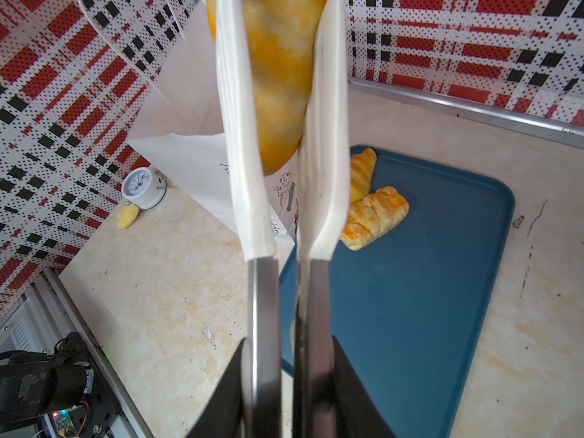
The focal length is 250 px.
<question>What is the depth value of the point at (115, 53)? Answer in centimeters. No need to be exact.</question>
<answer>Roughly 53cm</answer>
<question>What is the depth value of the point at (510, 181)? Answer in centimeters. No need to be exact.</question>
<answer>Roughly 38cm</answer>
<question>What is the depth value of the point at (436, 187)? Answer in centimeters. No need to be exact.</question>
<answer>Roughly 41cm</answer>
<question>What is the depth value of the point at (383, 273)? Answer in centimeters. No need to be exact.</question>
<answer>Roughly 38cm</answer>
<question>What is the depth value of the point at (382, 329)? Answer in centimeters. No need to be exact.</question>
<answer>Roughly 35cm</answer>
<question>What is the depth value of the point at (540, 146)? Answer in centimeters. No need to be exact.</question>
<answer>Roughly 39cm</answer>
